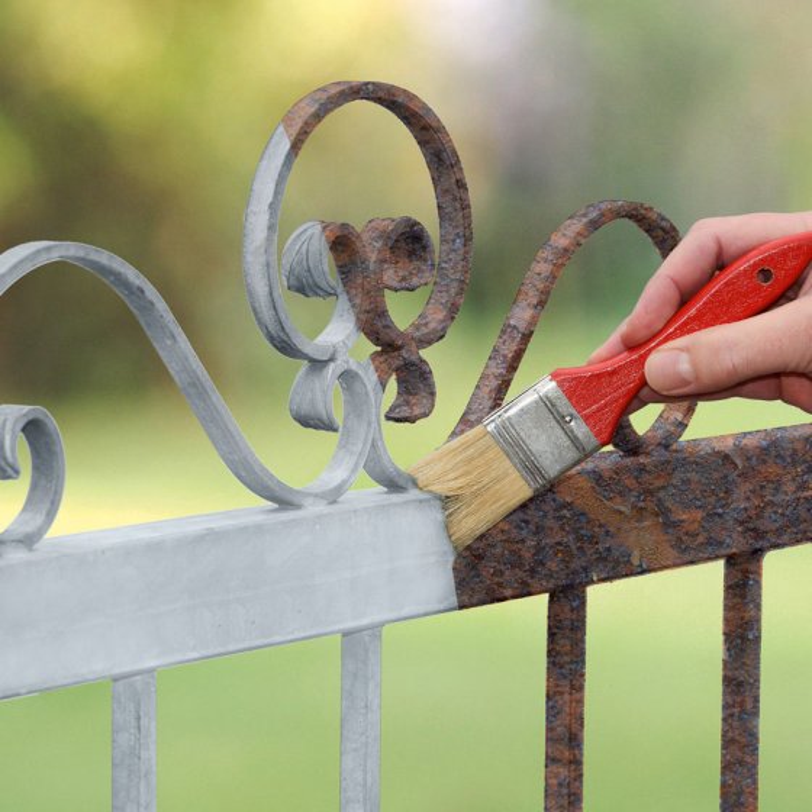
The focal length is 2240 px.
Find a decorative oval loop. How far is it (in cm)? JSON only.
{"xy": [276, 192], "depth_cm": 89.3}
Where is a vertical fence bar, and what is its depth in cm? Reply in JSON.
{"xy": [564, 701], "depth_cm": 103.6}
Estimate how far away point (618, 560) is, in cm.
102.7
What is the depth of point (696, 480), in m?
1.046
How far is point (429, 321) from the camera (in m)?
0.983
